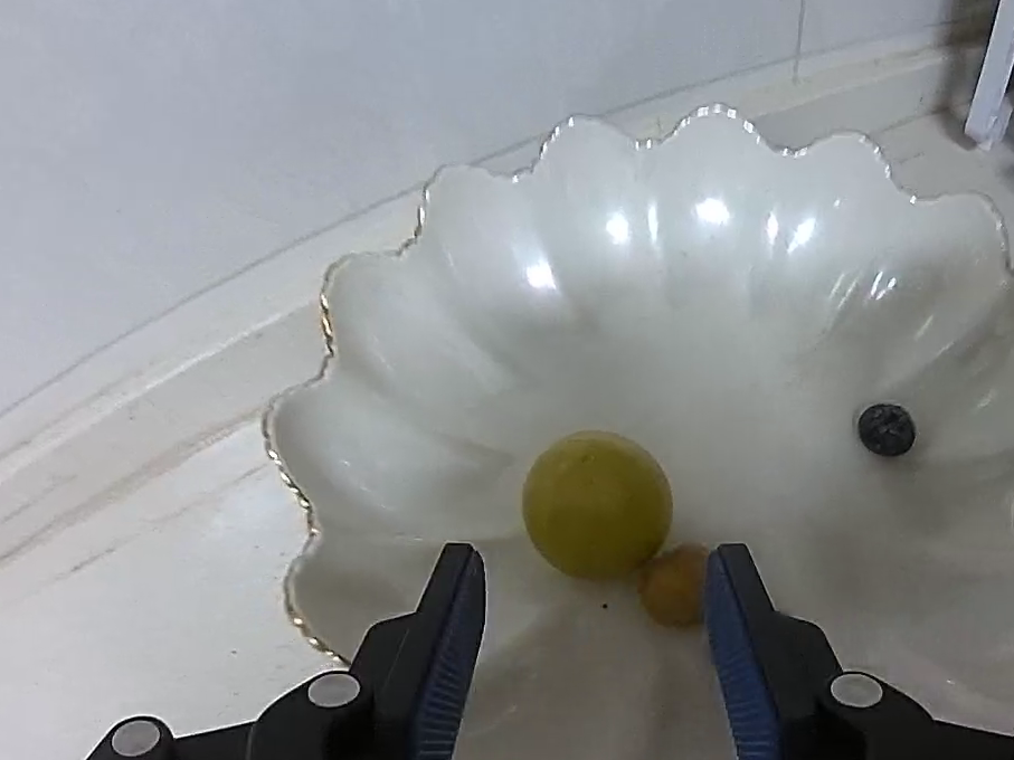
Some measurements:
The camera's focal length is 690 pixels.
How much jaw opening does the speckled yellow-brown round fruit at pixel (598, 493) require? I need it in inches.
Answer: About 1.8 in across.
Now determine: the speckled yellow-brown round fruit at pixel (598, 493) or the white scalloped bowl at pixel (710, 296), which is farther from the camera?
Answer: The white scalloped bowl is deeper.
